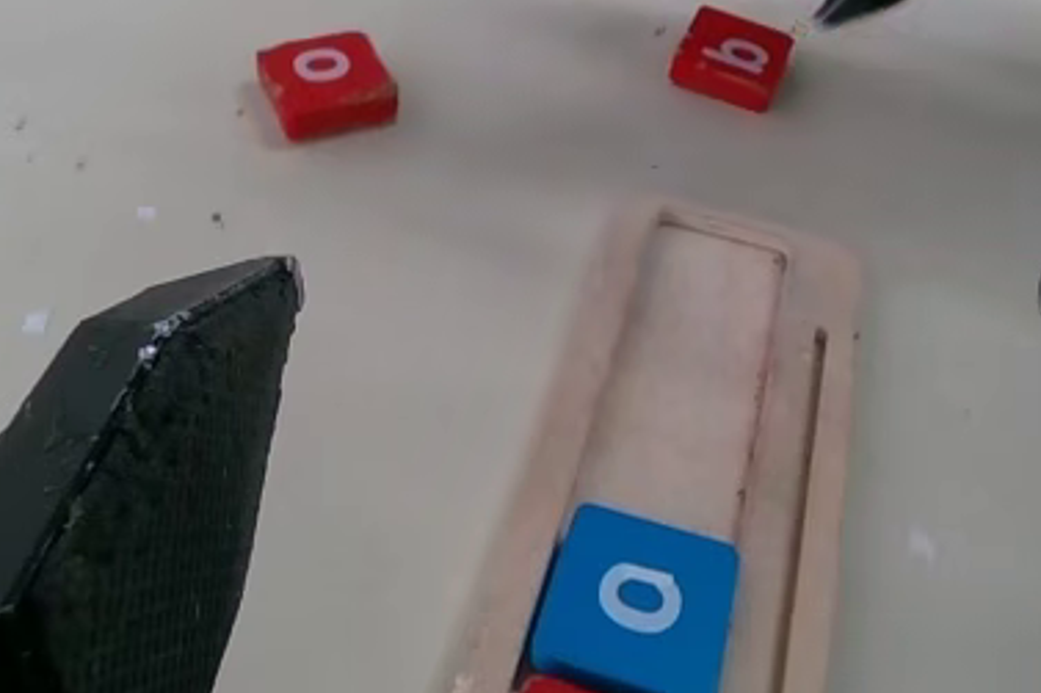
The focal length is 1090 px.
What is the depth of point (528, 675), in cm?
17.6
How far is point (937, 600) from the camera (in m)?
0.198
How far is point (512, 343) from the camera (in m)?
0.229
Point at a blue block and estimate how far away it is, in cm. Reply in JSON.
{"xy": [639, 600], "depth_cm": 18.4}
